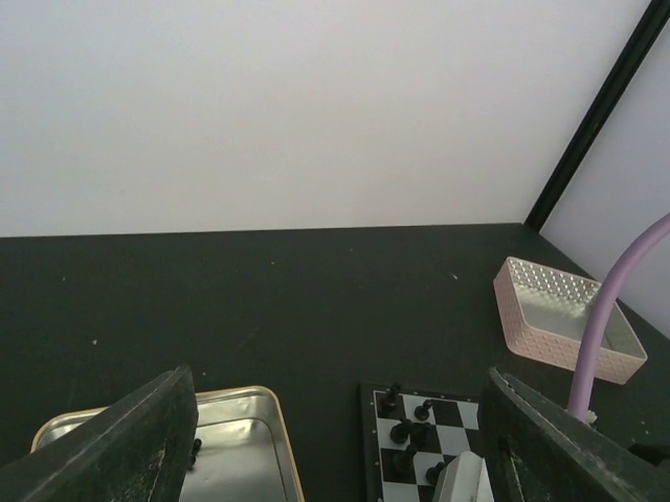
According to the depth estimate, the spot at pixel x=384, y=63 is 59.3 centimeters from the camera.
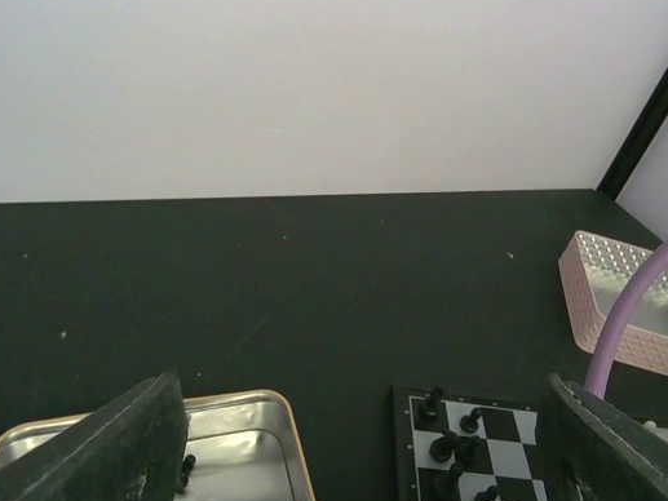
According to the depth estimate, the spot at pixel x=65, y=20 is 48.7 centimeters from the camera.
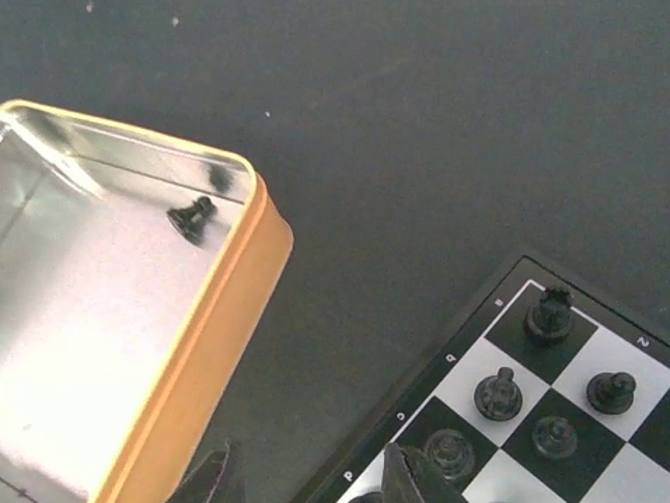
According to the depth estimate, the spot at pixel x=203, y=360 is 23.3 centimeters from the camera.
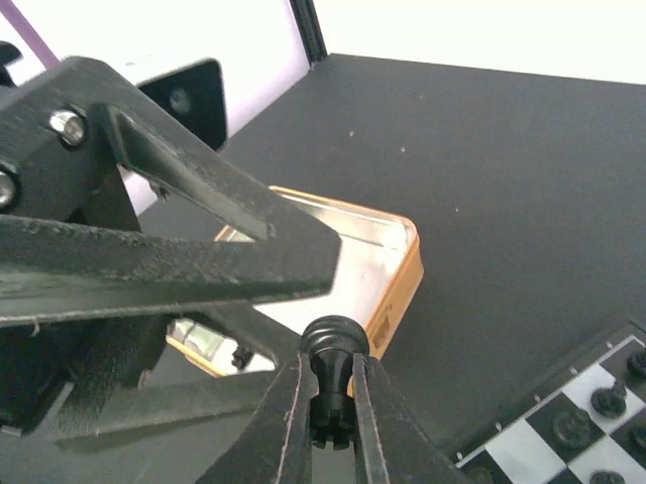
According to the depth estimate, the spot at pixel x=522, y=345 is 29.3 centimeters from the camera.
